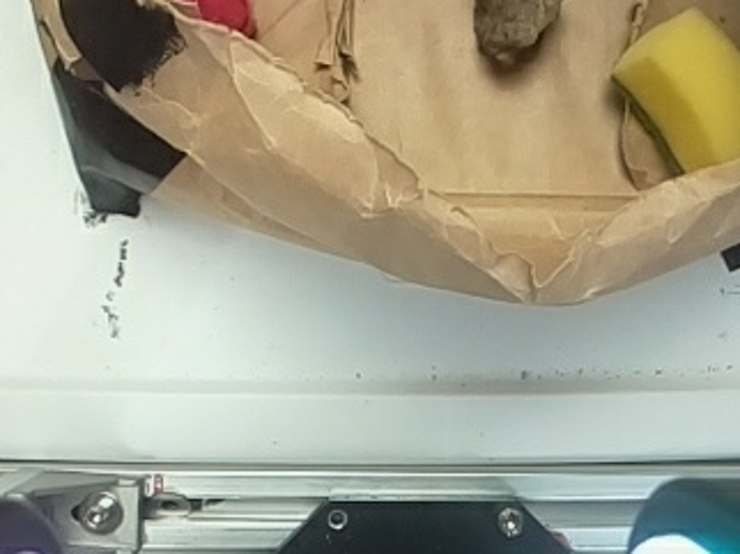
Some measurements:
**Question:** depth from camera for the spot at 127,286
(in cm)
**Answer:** 27.6

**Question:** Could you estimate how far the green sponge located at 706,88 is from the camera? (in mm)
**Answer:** 246

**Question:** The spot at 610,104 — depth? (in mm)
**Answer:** 282

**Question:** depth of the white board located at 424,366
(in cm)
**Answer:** 27.7

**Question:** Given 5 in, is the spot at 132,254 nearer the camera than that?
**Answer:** nope

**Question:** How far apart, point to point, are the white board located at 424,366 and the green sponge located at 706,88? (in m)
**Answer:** 0.132

